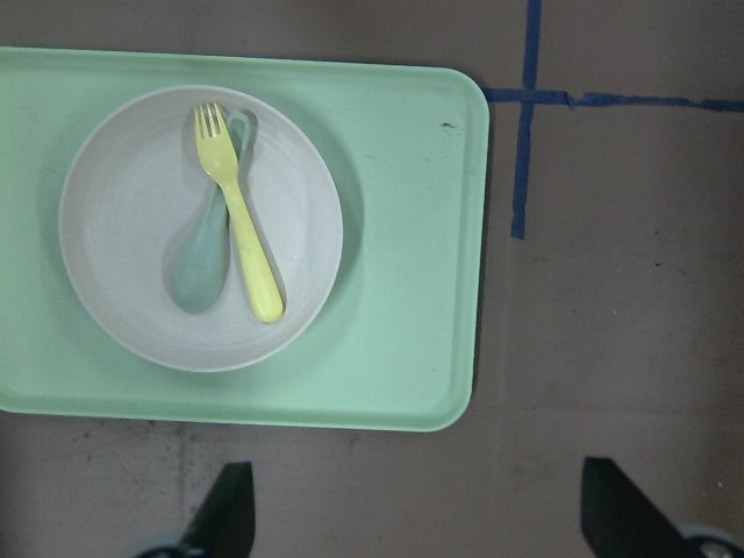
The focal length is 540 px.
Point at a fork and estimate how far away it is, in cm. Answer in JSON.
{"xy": [217, 159], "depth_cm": 37.9}
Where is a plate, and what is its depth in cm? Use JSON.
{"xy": [137, 188], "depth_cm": 39.9}
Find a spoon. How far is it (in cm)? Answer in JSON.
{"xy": [202, 258], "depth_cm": 40.4}
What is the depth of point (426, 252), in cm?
40.9
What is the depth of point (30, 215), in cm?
40.2
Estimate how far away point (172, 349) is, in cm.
41.1
